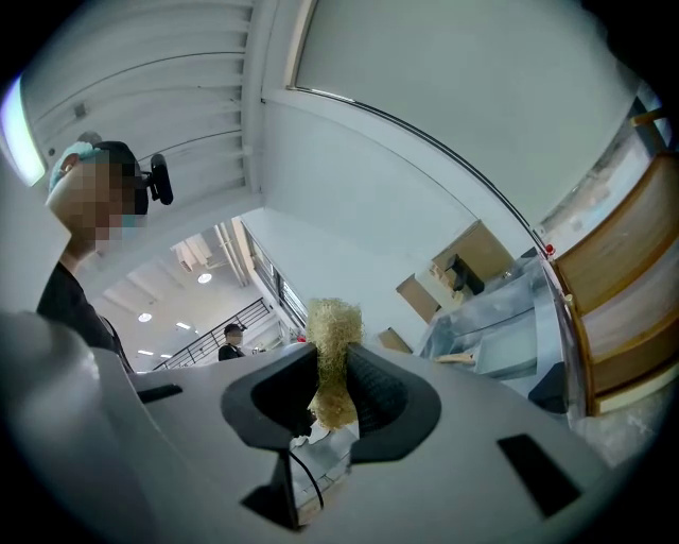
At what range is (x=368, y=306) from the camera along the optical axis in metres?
1.313

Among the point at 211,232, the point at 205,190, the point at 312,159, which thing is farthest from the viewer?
the point at 211,232

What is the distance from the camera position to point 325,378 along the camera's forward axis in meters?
0.096

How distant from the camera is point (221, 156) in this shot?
119.6cm

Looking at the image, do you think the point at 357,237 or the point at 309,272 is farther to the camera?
the point at 309,272

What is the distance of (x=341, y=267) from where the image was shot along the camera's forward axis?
1.328 m

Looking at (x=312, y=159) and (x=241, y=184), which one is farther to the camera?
(x=241, y=184)

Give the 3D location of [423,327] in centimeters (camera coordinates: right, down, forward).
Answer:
(59.1, 41.3, 97.4)

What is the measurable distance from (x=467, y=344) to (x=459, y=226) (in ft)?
1.576

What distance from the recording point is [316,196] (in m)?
1.122

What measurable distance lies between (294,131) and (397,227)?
101.3 centimetres

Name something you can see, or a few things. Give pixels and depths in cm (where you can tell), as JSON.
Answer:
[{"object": "scrubber", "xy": [332, 360], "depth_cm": 9.7}, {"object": "pan", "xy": [504, 349]}]

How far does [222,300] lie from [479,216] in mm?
7235

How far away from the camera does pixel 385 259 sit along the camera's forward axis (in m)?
0.945

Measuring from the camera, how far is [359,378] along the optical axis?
0.276 feet

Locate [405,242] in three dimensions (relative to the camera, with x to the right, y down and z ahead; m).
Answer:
(0.358, -0.127, 0.791)

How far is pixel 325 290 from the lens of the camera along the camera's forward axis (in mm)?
1759

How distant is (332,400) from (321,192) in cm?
116.0
